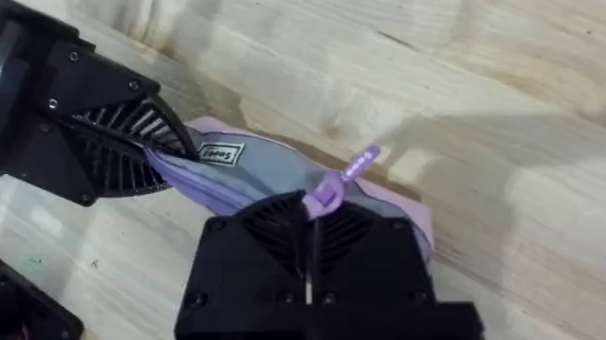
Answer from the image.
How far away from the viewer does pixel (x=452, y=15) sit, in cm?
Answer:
26.8 centimeters
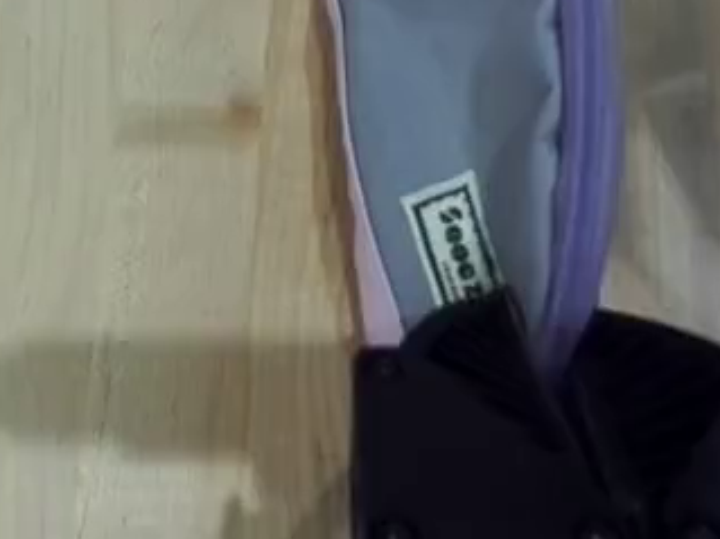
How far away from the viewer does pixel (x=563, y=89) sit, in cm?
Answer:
18.2 centimeters
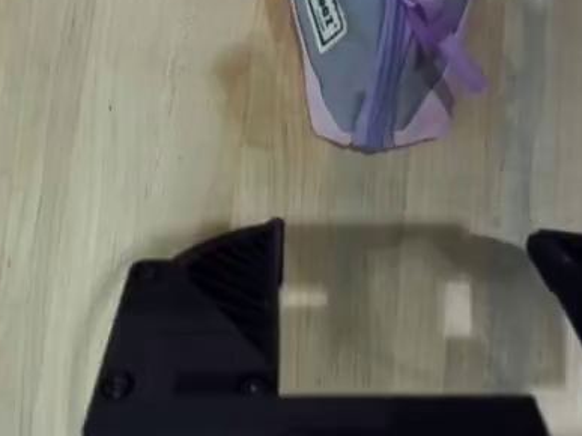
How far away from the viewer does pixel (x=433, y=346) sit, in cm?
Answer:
28.2 centimeters
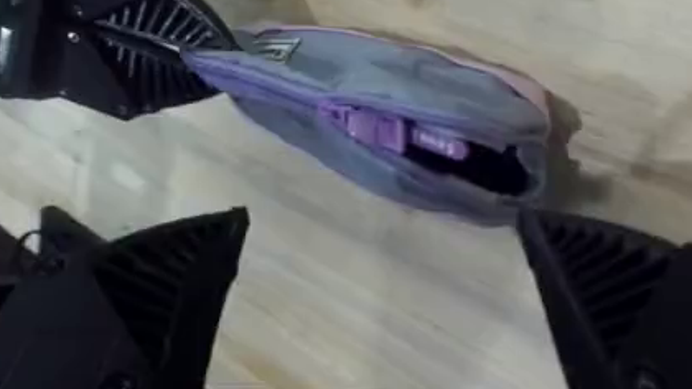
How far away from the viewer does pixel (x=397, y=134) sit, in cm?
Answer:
27.7 centimeters
